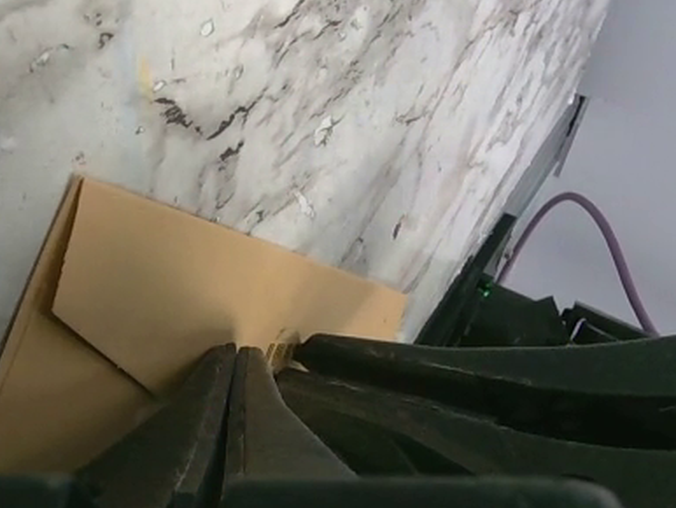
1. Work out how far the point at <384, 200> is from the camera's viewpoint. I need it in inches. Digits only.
8.8
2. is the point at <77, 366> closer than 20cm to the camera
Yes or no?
Yes.
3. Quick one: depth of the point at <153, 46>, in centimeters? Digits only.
8.9
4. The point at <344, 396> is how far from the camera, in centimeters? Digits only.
17.7
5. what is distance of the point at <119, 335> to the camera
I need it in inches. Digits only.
4.2
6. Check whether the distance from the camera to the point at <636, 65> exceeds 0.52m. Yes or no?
Yes.
